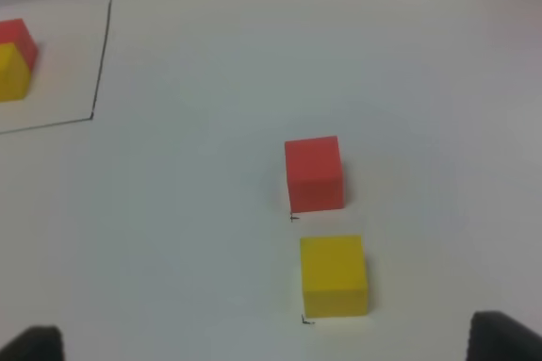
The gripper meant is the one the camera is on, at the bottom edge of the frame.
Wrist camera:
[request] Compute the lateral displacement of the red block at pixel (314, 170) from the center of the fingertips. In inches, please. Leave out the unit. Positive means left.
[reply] -2.0
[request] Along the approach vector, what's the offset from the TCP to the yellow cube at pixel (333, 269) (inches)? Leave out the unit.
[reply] 8.5
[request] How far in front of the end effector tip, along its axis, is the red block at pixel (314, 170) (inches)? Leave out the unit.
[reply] 11.4
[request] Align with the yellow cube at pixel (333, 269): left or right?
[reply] right
